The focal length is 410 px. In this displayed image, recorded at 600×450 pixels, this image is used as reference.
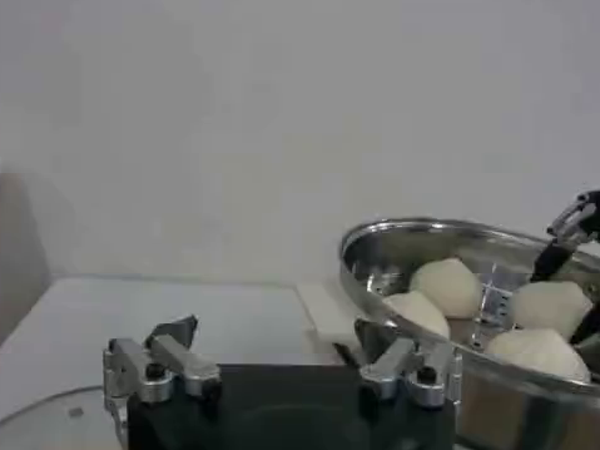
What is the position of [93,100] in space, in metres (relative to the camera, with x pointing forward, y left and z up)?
(0.614, 0.323, 0.194)

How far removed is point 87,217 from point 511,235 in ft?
2.10

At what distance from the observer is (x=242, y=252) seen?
28.94 inches

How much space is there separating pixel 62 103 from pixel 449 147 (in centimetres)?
62.5

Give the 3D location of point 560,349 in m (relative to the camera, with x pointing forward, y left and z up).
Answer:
(0.343, -0.202, -0.097)

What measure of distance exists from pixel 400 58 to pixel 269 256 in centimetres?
38.5

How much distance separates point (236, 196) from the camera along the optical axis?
695 mm

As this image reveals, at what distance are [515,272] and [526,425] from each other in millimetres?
266

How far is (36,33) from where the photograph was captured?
0.57 meters

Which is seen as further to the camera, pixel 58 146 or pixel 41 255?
pixel 41 255

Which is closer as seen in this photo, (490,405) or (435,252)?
(490,405)

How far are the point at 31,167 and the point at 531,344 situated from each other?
72.1cm

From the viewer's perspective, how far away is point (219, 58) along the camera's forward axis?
611 mm

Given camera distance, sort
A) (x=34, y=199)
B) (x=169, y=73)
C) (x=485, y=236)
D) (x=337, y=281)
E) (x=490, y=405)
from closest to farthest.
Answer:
(x=490, y=405) → (x=337, y=281) → (x=485, y=236) → (x=169, y=73) → (x=34, y=199)

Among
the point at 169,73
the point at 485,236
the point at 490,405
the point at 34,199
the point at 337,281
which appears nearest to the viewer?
the point at 490,405

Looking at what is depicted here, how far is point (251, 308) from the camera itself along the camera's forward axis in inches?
27.12

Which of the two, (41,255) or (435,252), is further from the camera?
(41,255)

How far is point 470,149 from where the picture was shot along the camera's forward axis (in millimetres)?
710

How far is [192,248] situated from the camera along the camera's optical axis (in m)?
0.72

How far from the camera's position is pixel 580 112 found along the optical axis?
27.91 inches

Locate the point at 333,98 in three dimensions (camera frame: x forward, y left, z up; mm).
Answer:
(652, -51, 197)

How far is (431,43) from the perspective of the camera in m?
0.64

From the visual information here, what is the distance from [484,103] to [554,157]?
0.16 meters
